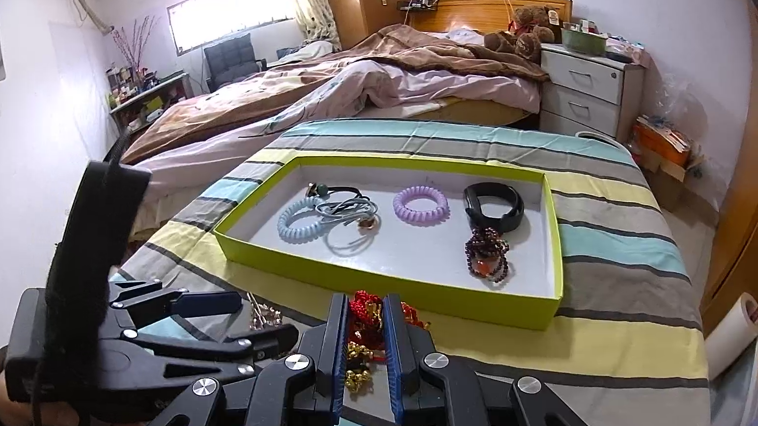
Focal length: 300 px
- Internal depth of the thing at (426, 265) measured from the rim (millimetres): 31
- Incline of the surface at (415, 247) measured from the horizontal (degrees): 1
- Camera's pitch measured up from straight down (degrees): 54
